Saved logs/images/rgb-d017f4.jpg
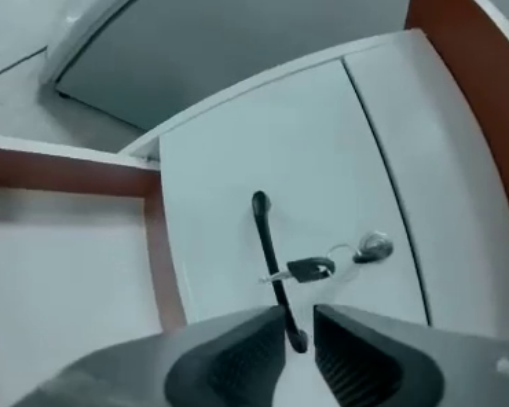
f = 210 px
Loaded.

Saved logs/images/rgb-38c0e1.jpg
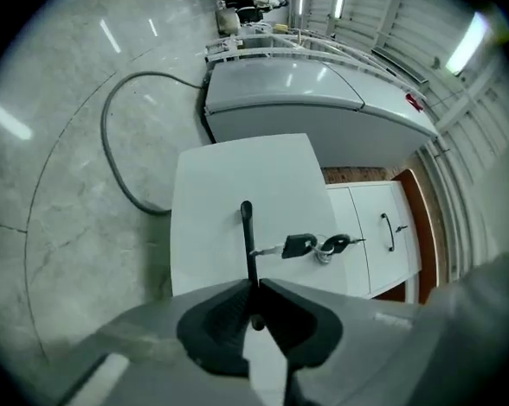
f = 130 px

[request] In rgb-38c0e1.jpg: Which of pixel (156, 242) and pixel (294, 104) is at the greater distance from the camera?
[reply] pixel (294, 104)
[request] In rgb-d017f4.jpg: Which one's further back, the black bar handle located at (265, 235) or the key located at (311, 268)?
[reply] black bar handle
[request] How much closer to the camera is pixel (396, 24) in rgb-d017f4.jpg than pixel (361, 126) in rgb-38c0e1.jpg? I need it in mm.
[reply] 124
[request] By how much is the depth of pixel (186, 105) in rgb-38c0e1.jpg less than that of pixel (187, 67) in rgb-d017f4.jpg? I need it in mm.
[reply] 153
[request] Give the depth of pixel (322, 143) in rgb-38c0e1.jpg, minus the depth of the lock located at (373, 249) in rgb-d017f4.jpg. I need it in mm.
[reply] 526
